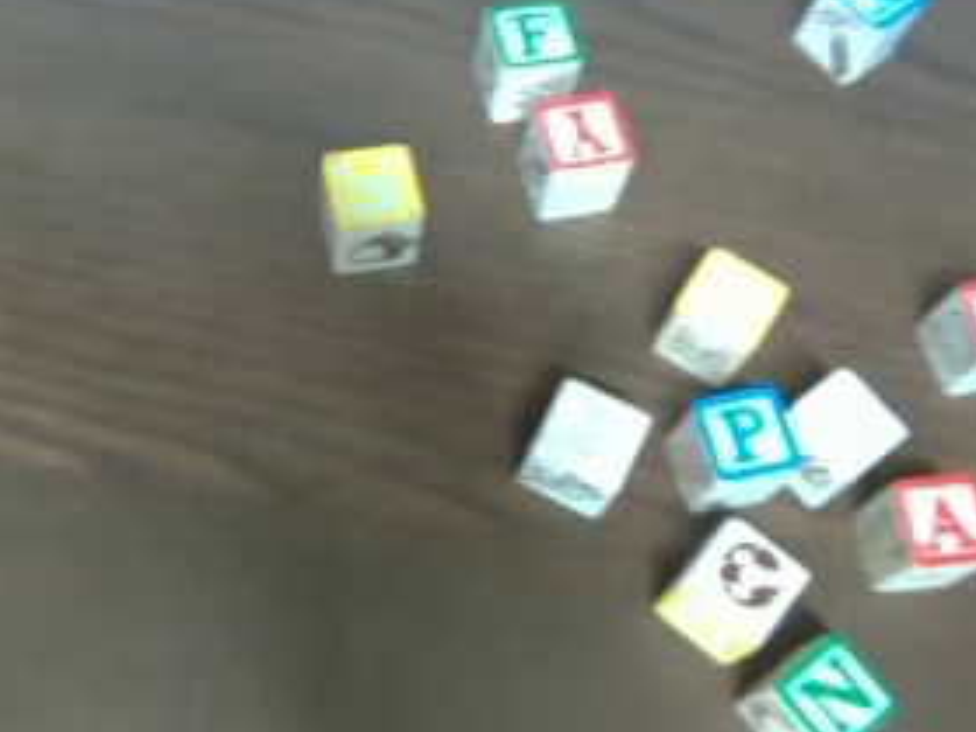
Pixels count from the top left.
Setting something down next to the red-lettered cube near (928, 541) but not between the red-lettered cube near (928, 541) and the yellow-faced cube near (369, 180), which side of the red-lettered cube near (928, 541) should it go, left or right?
right
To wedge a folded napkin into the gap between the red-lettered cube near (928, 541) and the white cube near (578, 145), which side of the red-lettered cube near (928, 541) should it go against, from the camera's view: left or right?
left
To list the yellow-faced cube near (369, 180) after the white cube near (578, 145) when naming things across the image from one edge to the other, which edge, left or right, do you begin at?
right
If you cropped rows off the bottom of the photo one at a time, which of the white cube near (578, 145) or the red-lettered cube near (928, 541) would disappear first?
the red-lettered cube
